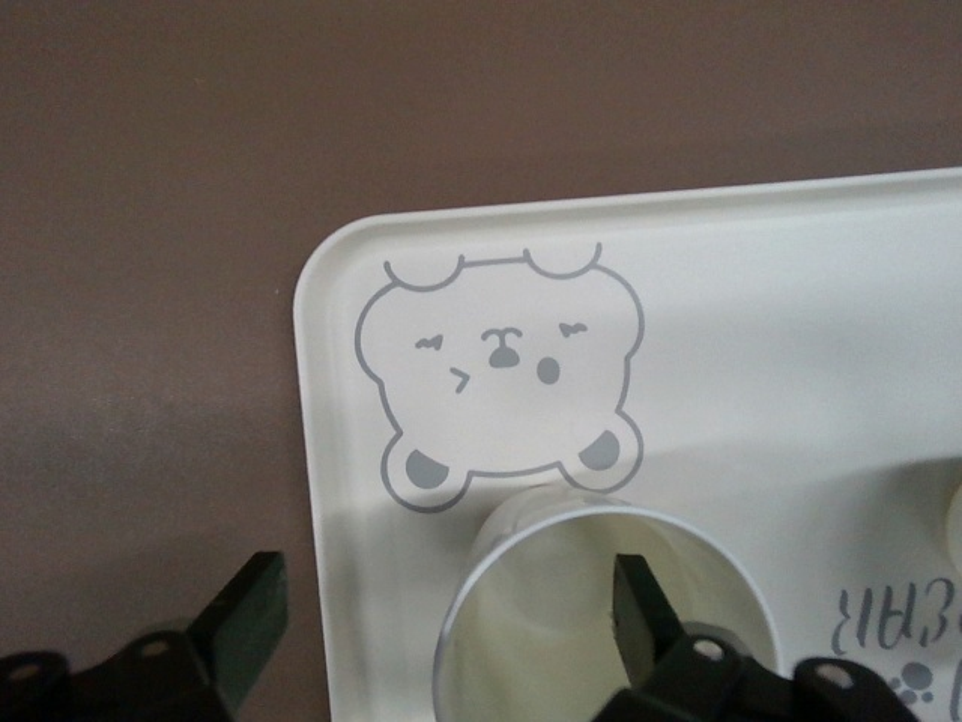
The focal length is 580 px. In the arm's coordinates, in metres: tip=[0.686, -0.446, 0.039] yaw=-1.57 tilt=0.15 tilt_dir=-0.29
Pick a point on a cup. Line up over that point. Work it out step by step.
Cup: at (526, 653)
Spot straight below the gripper: (449, 588)
Gap right in the picture ≈ 0.026 m
Gap up in the picture ≈ -0.036 m
Picture right, in the arm's axes = (cos(yaw), sin(yaw)) = (cos(-1.57), sin(-1.57)) = (0.001, -1.000)
Picture up, in the arm's axes = (-sin(yaw), cos(yaw)) = (1.000, 0.001)
Move = gap right × picture right + gap up × picture up = 0.026 × (0.001, -1.000) + (-0.036) × (1.000, 0.001) = (-0.036, -0.026) m
Target = tip + move = (0.686, -0.446) + (-0.036, -0.026) = (0.650, -0.472) m
Distance to move = √((-0.036)² + (-0.026)²) = 0.044 m
Already lined up (within 0.02 m)? 0.044 ≥ 0.02, so no
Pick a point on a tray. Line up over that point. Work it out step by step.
Tray: at (729, 360)
Spot straight below the gripper: (449, 588)
Gap right in the picture ≈ 0.102 m
Gap up in the picture ≈ 0.066 m
Picture right, in the arm's axes = (cos(yaw), sin(yaw)) = (cos(-1.57), sin(-1.57)) = (0.001, -1.000)
Picture up, in the arm's axes = (-sin(yaw), cos(yaw)) = (1.000, 0.001)
Move = gap right × picture right + gap up × picture up = 0.102 × (0.001, -1.000) + 0.066 × (1.000, 0.001) = (0.066, -0.102) m
Target = tip + move = (0.686, -0.446) + (0.066, -0.102) = (0.752, -0.548) m
Distance to move = √(0.066² + (-0.102)²) = 0.121 m
Already lined up (within 0.02 m)? 0.121 ≥ 0.02, so no
